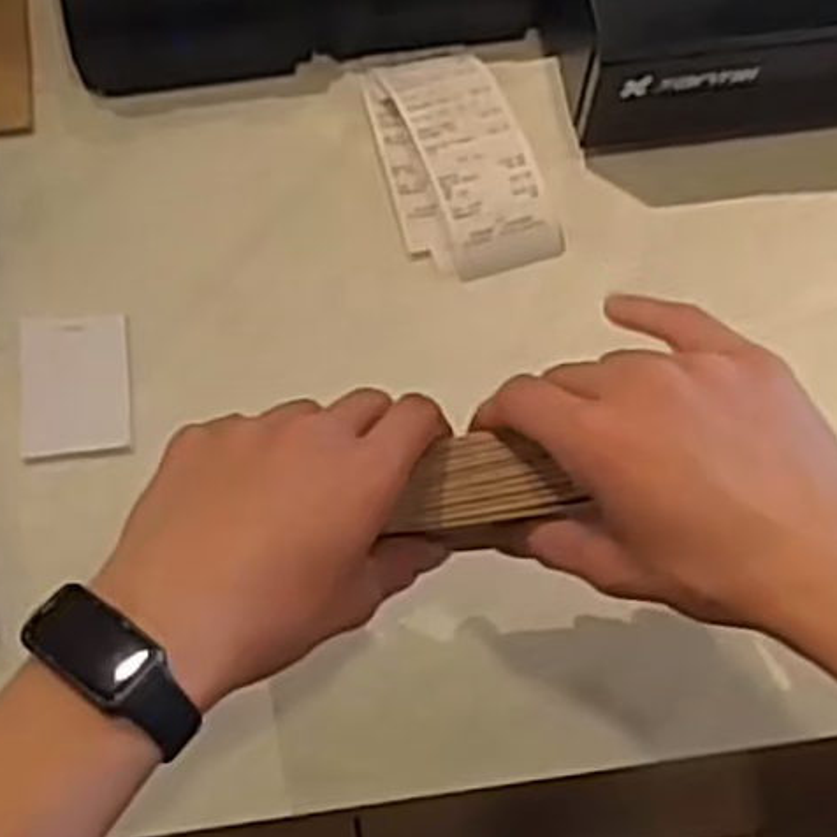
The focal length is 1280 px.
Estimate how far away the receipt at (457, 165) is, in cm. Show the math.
Edges: (427, 58), (495, 274)
Real size ≈ 12.0 cm
Size in pixels = √((495 − 427)² + (274 − 58)²) = 226 px
Distance from the camera = focal length × real size / size in pixels = 1280 × 12.0 / 226 = 68.0 cm
